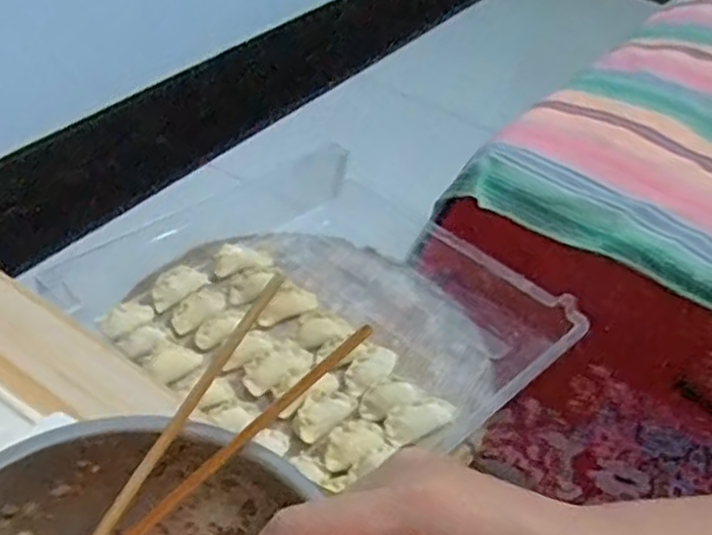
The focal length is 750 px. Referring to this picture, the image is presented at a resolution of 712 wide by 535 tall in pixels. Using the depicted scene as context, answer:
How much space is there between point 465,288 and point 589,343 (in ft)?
0.650

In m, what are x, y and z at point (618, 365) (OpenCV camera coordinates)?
(0.302, 0.115, 0.883)

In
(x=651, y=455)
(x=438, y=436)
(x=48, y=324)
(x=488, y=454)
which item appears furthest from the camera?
(x=488, y=454)

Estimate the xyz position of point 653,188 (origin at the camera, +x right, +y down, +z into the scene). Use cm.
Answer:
(32.6, -8.5, 86.2)

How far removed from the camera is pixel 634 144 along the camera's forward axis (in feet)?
3.021

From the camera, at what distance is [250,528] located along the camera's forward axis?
425 mm

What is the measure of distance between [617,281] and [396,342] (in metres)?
0.271

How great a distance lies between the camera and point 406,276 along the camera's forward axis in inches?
31.46

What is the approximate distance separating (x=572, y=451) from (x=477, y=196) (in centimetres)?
36.4

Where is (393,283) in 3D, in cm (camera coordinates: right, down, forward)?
(3.9, 1.7, 79.1)

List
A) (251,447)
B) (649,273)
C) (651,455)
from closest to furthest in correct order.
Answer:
(251,447) → (649,273) → (651,455)

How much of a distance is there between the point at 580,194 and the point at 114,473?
631 mm

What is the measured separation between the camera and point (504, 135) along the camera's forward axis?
0.942 meters

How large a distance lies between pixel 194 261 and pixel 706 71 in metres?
0.783

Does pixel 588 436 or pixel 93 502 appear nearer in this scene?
pixel 93 502

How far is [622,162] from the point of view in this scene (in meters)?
0.890

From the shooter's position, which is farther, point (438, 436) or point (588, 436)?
point (588, 436)

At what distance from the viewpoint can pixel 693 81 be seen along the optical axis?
1.062m

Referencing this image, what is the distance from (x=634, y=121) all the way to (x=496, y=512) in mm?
833

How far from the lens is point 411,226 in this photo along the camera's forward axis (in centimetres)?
84.8

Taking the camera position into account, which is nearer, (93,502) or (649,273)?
(93,502)

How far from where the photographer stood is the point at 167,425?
1.324ft

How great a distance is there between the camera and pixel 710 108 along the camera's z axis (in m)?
1.012
